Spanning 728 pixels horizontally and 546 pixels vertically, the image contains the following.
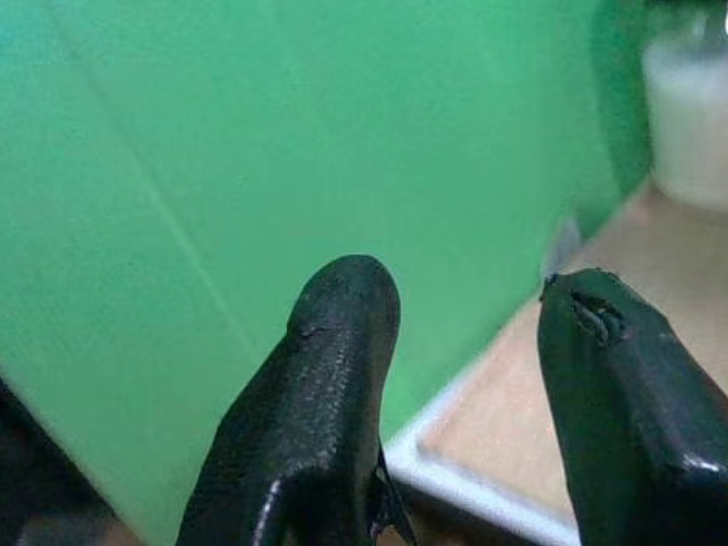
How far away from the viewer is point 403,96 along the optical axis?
0.29 meters

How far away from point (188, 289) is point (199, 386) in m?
0.04

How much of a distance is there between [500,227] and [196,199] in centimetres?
17.0

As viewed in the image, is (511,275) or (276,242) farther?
(511,275)

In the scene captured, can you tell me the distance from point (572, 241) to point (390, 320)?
311 millimetres

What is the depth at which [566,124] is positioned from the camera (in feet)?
1.19

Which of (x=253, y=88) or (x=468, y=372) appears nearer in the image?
(x=253, y=88)

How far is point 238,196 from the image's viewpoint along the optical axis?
25.5 centimetres

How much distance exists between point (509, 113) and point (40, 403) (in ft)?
0.84

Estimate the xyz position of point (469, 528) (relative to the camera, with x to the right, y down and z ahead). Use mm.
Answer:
(48, 115, 286)

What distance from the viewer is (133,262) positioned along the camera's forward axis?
0.779ft

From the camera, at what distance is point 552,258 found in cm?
37.1

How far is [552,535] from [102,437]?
0.18 meters

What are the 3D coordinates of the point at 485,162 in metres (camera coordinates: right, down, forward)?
(0.065, -0.059, 0.330)

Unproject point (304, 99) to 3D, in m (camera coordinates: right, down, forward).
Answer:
(-0.025, -0.073, 0.264)

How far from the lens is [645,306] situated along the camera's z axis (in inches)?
3.08

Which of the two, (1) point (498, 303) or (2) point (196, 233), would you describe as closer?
(2) point (196, 233)

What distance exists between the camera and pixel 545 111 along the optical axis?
1.149 ft

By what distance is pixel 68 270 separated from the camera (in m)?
0.23

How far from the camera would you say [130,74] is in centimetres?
22.6

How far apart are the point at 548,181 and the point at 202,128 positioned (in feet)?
0.68
